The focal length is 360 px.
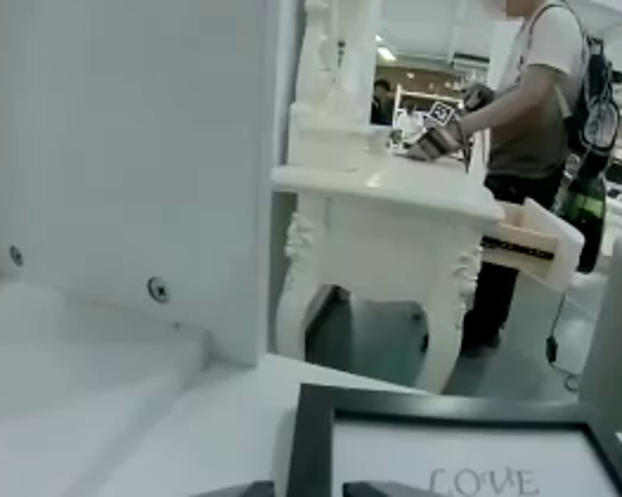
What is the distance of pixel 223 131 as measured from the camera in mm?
142

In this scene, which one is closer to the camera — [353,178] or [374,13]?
[353,178]

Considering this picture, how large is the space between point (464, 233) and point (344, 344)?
3.280ft

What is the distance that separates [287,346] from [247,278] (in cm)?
71.8

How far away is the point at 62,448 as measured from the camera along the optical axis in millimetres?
99

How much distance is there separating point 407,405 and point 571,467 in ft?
0.273

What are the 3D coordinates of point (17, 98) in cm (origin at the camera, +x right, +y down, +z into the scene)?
(-16.2, -9.1, 16.6)

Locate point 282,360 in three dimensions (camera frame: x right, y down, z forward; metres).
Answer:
(-0.015, 0.059, 0.181)

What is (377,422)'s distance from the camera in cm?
13.5

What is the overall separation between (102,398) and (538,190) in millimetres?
1367

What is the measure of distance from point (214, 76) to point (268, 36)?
0.085 ft

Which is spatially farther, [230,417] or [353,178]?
[353,178]

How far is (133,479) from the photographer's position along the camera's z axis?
0.347ft

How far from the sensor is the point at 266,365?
177 mm

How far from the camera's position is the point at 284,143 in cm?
79.3

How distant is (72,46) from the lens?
0.485ft

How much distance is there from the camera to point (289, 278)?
77.6 centimetres

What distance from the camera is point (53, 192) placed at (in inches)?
6.98

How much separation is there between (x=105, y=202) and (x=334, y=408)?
0.490 ft

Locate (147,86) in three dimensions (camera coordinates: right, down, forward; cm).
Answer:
(-6.9, -7.1, 14.4)

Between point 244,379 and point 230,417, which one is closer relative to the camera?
point 230,417

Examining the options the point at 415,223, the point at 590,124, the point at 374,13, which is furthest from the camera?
the point at 374,13

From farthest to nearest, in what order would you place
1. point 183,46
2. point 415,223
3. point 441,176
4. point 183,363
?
point 441,176 > point 415,223 > point 183,363 > point 183,46
